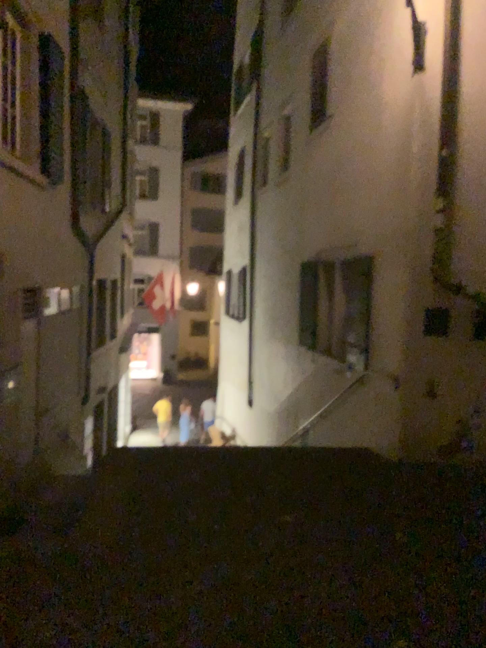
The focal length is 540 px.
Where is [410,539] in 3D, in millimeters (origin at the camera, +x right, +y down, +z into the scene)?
(1155, 1528, 3732)

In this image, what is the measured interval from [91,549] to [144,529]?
42 cm

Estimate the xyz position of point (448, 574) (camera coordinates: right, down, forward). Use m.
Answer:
(1.26, 1.57, 3.31)

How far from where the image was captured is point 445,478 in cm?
489

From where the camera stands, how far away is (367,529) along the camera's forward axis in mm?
3857

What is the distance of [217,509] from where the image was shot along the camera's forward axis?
13.5ft

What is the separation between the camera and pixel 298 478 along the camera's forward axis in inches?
192

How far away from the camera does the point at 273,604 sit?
2906 mm

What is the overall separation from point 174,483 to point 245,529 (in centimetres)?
108

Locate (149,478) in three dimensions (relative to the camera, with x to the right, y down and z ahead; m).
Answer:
(-0.83, 1.44, 4.84)

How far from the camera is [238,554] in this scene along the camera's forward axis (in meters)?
3.43

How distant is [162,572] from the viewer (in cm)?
319

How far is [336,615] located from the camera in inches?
112

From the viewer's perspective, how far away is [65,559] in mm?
3293
